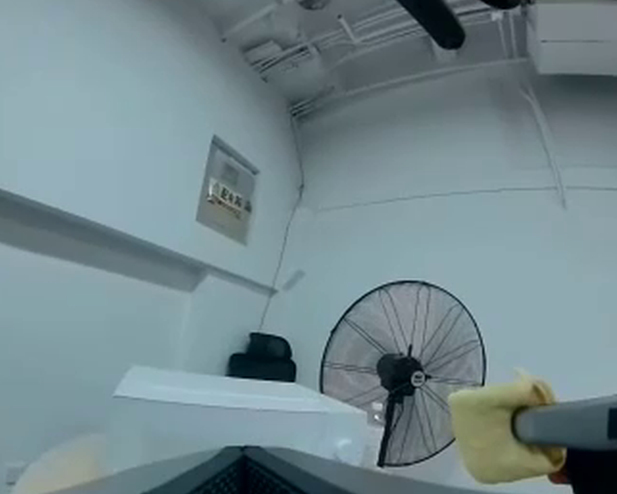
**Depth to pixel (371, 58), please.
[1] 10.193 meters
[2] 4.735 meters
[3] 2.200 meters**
3

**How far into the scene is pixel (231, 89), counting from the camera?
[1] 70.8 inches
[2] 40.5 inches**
1

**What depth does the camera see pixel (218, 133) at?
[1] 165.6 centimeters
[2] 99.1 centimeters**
1

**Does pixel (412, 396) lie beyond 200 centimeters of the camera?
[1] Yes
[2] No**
2

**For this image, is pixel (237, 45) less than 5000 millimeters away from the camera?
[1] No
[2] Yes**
2

